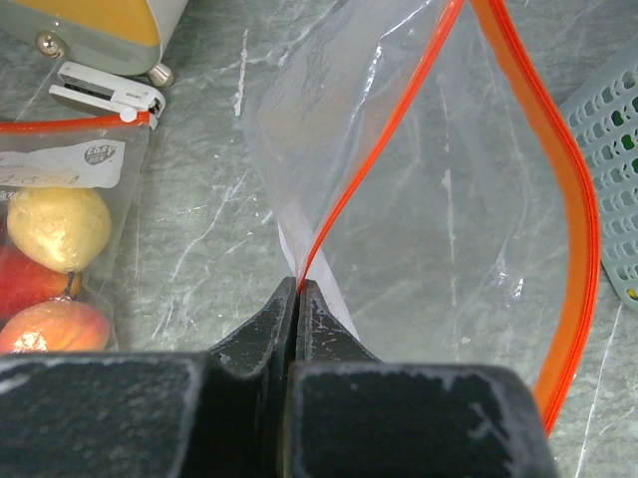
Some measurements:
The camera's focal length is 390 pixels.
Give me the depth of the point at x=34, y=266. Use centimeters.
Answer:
The camera is 31.3 centimeters from the point at x=34, y=266.
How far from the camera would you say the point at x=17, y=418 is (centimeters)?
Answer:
It's roughly 3.2 centimeters from the lens.
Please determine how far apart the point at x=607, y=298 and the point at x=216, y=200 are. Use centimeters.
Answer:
About 41.1 centimeters, straight-line.
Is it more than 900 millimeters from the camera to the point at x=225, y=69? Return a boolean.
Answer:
false
